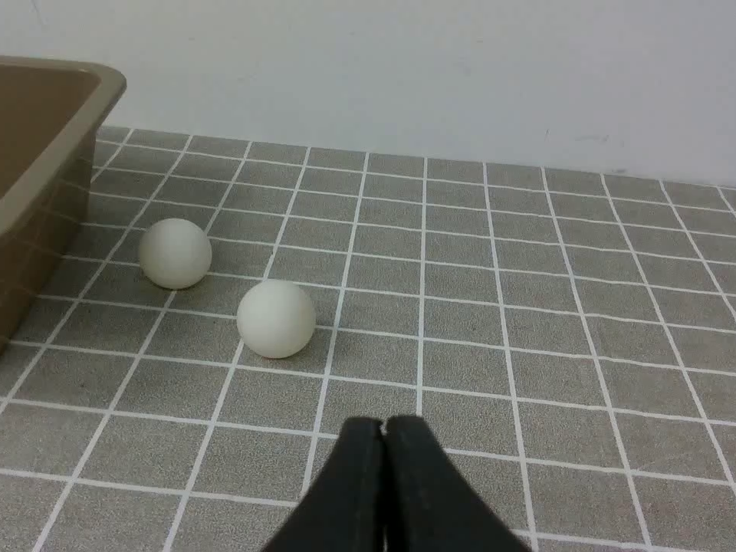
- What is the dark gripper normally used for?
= It is used for grasping and moving objects.
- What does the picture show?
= Two white balls sit on a grey surface with a white grid, with part of a brown container at the left, a pale wall behind and a dark gripper at the bottom.
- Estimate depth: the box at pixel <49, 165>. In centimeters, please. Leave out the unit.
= 33.5
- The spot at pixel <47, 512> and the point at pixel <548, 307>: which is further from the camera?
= point at pixel <548, 307>
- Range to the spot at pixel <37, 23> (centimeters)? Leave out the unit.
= 53.9
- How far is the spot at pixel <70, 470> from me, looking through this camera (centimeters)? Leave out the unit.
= 30.0
